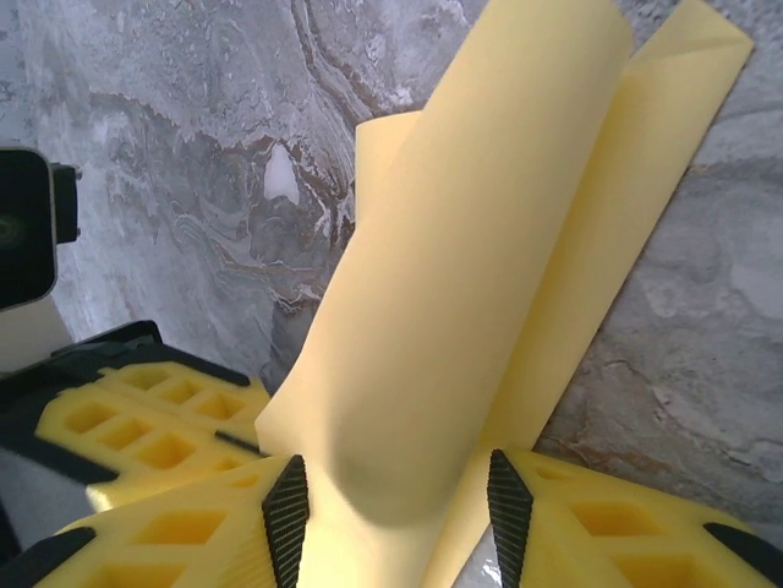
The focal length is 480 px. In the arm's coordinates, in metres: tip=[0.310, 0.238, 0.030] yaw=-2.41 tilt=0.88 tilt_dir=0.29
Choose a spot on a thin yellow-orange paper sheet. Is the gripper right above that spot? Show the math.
Thin yellow-orange paper sheet: at (382, 403)
Where the gripper would land: (398, 475)
Gap right in the picture ~ 0.002 m
Gap up in the picture ~ 0.017 m
Picture right, in the arm's axes = (cos(yaw), sin(yaw)) = (cos(-2.41), sin(-2.41)) = (-0.744, -0.668)
Picture up, in the arm's axes = (-sin(yaw), cos(yaw)) = (0.668, -0.744)
Move = gap right * picture right + gap up * picture up = 0.002 * (-0.744, -0.668) + 0.017 * (0.668, -0.744) = (0.010, -0.014) m
New position = tip + move = (0.310, 0.238) + (0.010, -0.014) = (0.320, 0.224) m
Length of the move = sqrt(0.010**2 + (-0.014)**2) = 0.017 m
Lined up (within 0.02 m)? 0.017 < 0.02, so yes
